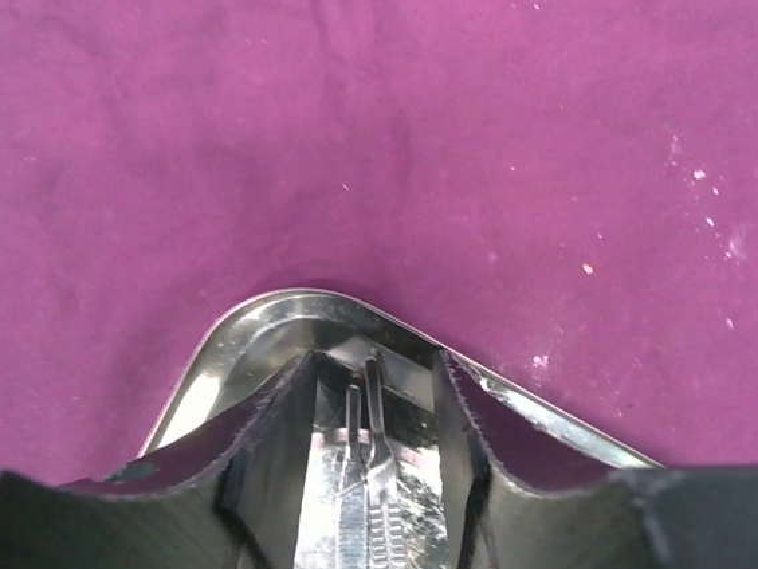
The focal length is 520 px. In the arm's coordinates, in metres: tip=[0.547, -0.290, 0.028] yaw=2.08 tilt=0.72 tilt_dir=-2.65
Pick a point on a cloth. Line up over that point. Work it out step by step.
Cloth: pixel (549, 152)
Where the gripper would land: (375, 357)
Error right in the picture ≈ 0.048 m
Error up in the picture ≈ 0.058 m
Picture right, in the arm's axes = (cos(yaw), sin(yaw)) = (cos(2.08), sin(2.08)) = (-0.487, 0.873)
Picture up, in the arm's axes = (-sin(yaw), cos(yaw)) = (-0.873, -0.487)
Move = error right × picture right + error up × picture up = 0.048 × (-0.487, 0.873) + 0.058 × (-0.873, -0.487) = (-0.074, 0.014) m
Target = tip + move = (0.547, -0.290) + (-0.074, 0.014) = (0.473, -0.276) m
Distance to move = √((-0.074)² + 0.014²) = 0.075 m
Lined up to begin with (within 0.02 m)? 0.075 ≥ 0.02, so no
